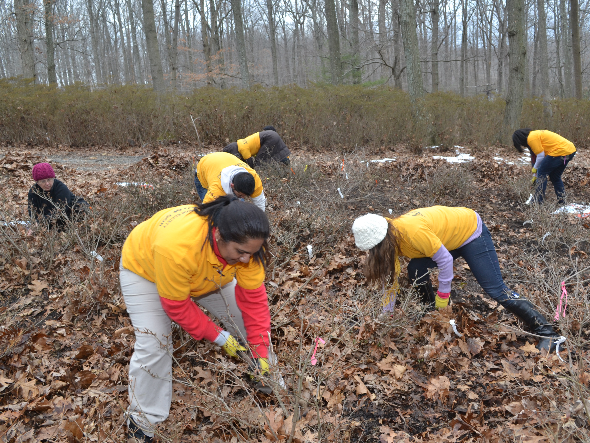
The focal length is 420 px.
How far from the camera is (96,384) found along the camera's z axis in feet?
9.09

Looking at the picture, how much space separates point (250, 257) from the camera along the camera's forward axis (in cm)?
224

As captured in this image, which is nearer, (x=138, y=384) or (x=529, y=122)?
(x=138, y=384)

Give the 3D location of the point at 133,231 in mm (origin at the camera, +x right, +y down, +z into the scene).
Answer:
(-916, 60, 2447)

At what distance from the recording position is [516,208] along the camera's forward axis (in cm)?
645

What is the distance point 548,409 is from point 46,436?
2.84 m

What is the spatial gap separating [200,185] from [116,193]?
1038 mm

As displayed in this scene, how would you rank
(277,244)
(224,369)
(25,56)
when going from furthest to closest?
(25,56), (277,244), (224,369)

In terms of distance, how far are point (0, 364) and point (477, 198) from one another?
6546mm

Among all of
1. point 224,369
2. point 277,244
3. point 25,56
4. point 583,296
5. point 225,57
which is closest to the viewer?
point 224,369

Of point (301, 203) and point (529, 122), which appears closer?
point (301, 203)

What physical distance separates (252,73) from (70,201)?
3094 centimetres

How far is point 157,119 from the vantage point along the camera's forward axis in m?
11.2

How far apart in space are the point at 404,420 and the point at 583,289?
1536 mm

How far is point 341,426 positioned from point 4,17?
29.9m

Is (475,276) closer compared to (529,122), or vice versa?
(475,276)

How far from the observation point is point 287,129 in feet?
36.4

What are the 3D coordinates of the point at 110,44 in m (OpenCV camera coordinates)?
(-14.10, -13.53, 32.91)

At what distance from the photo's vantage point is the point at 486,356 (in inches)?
119

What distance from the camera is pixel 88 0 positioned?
27.6m

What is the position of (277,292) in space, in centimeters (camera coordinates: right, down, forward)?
(-15, 61, 365)

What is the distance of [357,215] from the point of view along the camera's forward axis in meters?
5.92

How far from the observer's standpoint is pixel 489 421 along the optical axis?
2.42m
